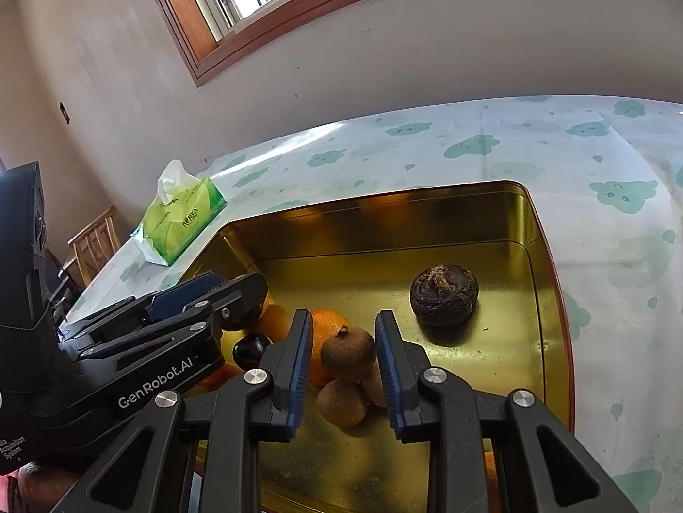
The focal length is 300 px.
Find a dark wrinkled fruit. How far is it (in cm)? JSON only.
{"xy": [444, 297], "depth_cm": 14.2}
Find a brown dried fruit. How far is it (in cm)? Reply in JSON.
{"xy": [347, 352], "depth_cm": 12.3}
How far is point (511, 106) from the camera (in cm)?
33.6
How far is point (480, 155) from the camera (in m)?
0.273
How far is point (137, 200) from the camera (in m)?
1.614
